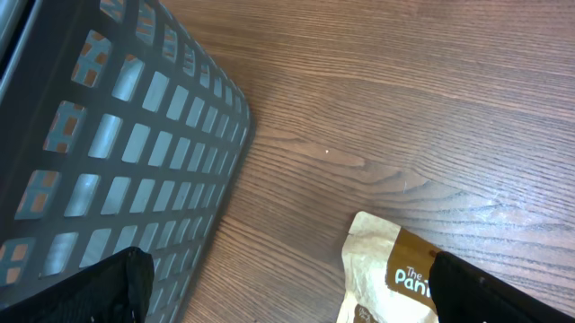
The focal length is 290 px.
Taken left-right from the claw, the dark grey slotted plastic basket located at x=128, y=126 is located 96 millimeters to the left.
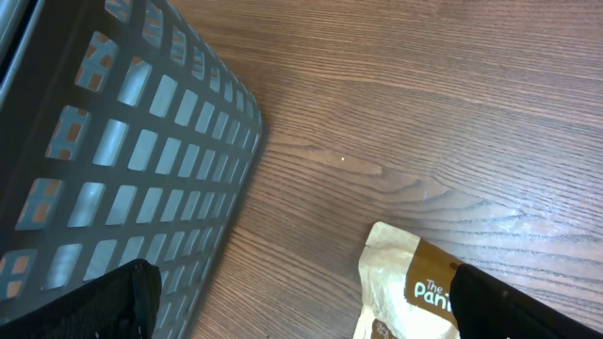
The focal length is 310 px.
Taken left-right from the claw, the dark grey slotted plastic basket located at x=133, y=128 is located 96 millimeters to the left.
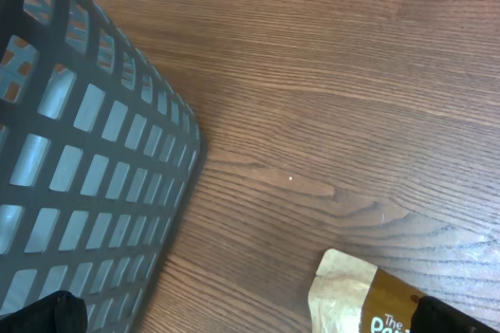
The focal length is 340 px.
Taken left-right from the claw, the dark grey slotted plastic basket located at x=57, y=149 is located 96 millimeters to the left.
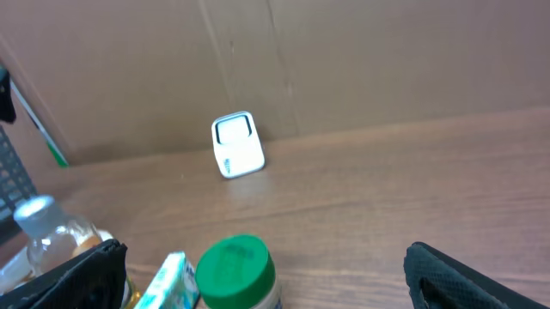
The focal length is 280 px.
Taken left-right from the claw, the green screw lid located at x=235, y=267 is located 31 millimeters to the left.
